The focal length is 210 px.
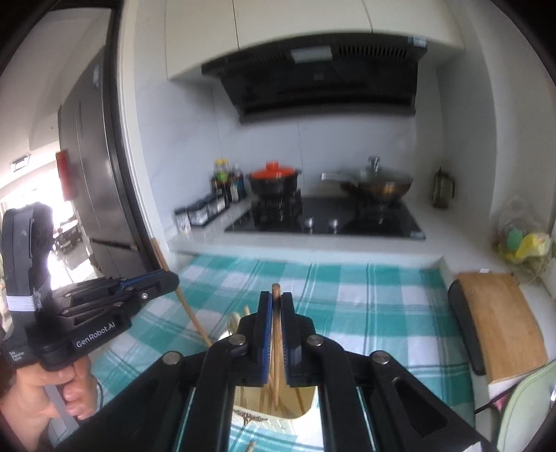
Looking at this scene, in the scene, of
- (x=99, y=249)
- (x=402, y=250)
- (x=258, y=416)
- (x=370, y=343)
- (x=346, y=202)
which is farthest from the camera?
(x=99, y=249)

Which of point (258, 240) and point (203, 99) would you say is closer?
point (258, 240)

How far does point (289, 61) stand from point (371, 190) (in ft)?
2.069

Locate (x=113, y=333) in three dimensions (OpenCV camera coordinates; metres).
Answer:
(-0.101, 0.059, 0.096)

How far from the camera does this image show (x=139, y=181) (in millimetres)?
675

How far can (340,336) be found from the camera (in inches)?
16.15

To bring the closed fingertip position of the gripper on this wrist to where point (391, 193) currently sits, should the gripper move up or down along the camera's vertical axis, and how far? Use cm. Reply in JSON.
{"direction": "up", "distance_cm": 20.4}

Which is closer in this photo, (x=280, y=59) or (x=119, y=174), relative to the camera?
(x=280, y=59)

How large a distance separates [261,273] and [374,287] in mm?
338

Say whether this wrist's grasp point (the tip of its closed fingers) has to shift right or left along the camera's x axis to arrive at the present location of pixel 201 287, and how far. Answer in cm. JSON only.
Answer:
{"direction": "left", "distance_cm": 23.0}

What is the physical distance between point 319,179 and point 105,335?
1128 millimetres

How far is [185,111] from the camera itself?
85.0cm

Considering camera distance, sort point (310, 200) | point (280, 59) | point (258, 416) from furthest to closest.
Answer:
point (310, 200) → point (280, 59) → point (258, 416)

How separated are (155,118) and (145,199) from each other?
359 millimetres

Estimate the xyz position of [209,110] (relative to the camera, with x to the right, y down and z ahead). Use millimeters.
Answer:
(-374, -746, 1016)

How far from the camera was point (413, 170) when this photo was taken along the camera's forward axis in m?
0.885

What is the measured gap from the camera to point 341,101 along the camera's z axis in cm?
79.2

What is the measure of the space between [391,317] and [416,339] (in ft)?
0.285

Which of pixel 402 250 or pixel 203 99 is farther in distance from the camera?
pixel 203 99

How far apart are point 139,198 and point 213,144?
0.583 m

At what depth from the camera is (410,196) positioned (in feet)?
3.128

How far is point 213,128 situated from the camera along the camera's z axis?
108.6 centimetres

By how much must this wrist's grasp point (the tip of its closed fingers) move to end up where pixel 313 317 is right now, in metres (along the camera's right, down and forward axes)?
(0.089, 0.143, 0.343)

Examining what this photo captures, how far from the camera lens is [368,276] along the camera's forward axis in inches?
22.23

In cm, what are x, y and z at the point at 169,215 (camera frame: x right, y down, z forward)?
(-46.1, -11.2, 84.9)

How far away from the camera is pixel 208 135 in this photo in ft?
3.432

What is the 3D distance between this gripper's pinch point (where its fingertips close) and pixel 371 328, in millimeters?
387
